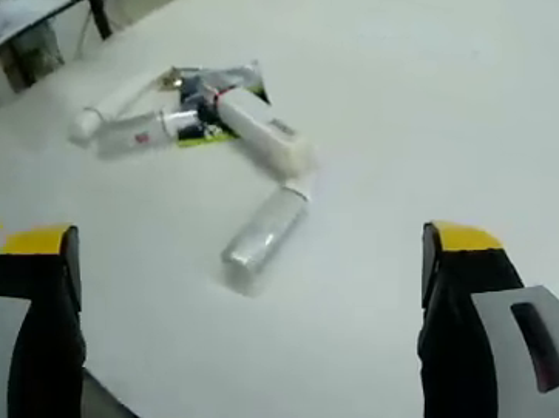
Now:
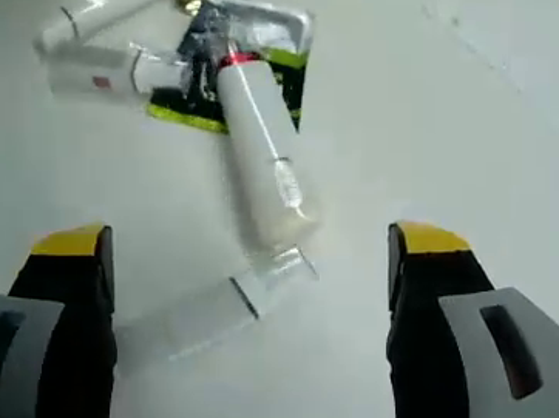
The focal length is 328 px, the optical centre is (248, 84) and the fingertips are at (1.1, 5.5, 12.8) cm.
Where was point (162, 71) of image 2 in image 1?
[182, 117]
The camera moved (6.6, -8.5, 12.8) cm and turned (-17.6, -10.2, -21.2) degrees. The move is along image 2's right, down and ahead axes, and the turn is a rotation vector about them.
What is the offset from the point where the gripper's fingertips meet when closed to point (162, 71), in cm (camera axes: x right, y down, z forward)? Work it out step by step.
Match in image 1: (182, 117)
Lens distortion: small
Corrected for the turn = (182, 117) rotated by (17.6, 10.2, 21.2) degrees = (251, 2)
Parallax in x = 251 − 162 = 89 px
Pixels from centre = 251 − 248 = 3 px
Depth = (focal length × move right − pixels from centre × move ahead) / parallax = (328 × 6.6 − 3 × 12.8) / 89 = (2164.8 − 38.4) / 89 = 2126.4 / 89 = 23.9 cm
Right of the camera ≈ -6.4 cm
Down from the camera ≈ -1.0 cm
Offset = (right, down, depth) − fingertips = (-6.4, -1.0, 23.9) − (1.1, 5.5, 12.8) = (-7.5, -6.5, 11.1) cm
Between the fingers? no
